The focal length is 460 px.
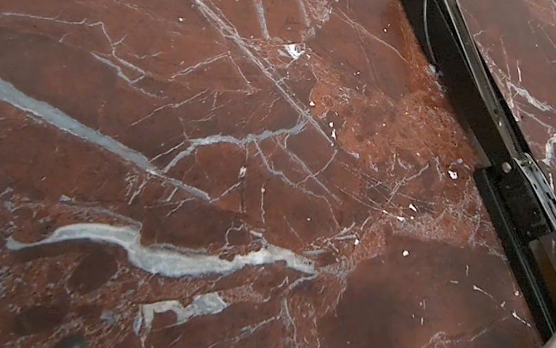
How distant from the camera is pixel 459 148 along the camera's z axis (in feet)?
0.971

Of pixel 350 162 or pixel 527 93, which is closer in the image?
pixel 350 162

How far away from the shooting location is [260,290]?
219mm

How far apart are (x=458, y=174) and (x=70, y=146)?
0.219 m

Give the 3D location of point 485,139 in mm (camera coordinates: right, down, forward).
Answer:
(133, -21, 286)

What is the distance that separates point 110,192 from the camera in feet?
0.680

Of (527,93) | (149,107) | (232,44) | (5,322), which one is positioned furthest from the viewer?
(527,93)

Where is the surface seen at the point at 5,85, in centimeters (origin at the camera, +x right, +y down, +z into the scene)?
(-11.3, -3.6, 20.4)

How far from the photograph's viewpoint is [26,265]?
18.9 centimetres

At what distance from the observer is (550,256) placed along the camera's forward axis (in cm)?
26.7

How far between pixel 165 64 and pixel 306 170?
3.45 inches

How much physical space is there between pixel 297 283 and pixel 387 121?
0.358ft

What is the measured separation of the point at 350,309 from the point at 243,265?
0.186ft

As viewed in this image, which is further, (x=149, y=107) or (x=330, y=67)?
(x=330, y=67)

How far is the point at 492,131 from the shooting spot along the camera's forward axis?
27.9 cm

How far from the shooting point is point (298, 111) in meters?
0.255

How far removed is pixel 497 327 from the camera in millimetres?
263

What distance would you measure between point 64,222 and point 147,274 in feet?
0.124

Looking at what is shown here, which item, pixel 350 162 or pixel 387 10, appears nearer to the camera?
pixel 350 162

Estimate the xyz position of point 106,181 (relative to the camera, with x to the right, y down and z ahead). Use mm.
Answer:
(-72, 1, 208)

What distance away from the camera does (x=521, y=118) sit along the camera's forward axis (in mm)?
331

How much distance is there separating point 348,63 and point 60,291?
0.186 m

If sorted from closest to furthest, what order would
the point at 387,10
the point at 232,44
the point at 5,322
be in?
the point at 5,322 < the point at 232,44 < the point at 387,10
